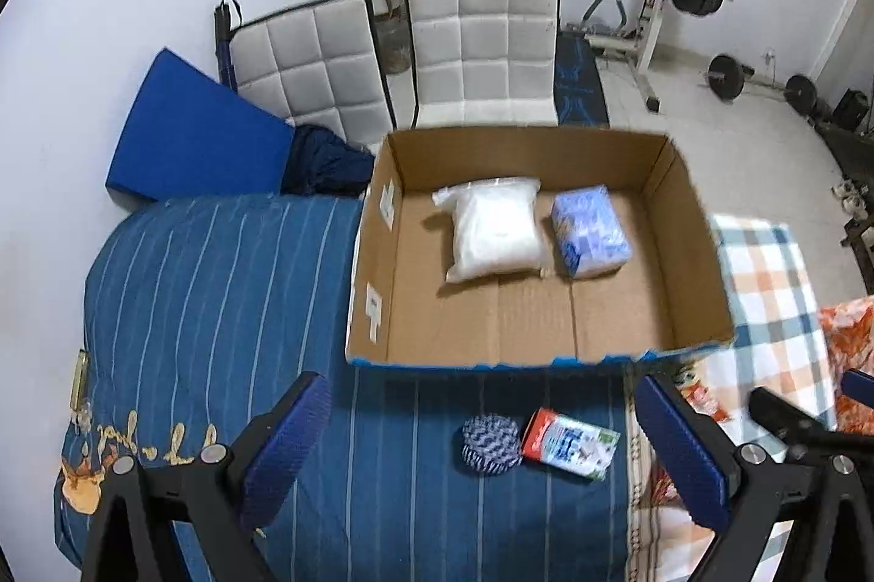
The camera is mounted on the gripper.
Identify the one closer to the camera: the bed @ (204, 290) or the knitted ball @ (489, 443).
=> That's the knitted ball.
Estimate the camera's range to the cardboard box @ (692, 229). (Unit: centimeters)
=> 36.7 cm or so.
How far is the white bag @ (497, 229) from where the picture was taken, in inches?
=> 16.7 in from the camera.
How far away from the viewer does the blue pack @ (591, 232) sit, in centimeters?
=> Looks like 42.8 cm.
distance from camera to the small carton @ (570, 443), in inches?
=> Depth: 13.5 in.
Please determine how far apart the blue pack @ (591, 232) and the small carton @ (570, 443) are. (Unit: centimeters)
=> I'd say 24.1 cm.
